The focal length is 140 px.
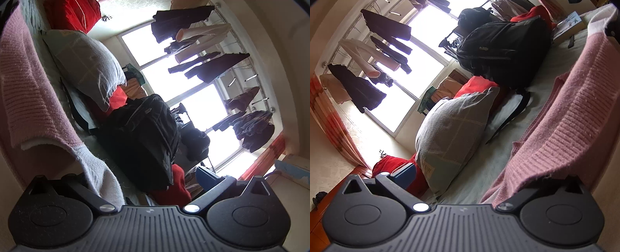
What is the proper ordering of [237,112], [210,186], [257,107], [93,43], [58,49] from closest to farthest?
[210,186] → [58,49] → [93,43] → [257,107] → [237,112]

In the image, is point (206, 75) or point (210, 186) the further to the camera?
point (206, 75)

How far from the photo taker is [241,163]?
2.447 m

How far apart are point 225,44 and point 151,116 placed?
7.299ft

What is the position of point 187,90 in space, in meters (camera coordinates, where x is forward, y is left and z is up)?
(2.486, -0.675, 0.782)

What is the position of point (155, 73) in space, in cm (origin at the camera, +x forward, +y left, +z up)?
(237.9, -9.8, 104.9)

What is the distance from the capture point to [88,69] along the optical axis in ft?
1.528

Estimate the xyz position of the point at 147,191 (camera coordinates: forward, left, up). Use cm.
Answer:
(57.4, 1.2, -24.7)

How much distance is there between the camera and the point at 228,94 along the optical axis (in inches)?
90.36

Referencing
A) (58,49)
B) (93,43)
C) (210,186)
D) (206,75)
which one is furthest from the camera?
(206,75)

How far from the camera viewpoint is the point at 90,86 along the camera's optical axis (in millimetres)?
472

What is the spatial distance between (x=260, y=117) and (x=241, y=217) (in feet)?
7.196

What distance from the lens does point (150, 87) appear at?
2.389 meters

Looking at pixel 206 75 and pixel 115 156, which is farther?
pixel 206 75

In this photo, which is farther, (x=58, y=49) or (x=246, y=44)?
(x=246, y=44)

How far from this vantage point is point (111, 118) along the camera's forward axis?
1.588ft

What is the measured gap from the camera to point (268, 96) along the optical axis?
155.1 centimetres

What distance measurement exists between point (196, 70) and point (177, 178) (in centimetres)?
143.6

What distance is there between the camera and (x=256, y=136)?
1.482 meters

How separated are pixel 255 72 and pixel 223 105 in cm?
103.5

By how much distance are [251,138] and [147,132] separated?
1.693m

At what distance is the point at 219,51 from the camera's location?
186.3 cm

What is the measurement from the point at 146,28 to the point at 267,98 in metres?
2.401
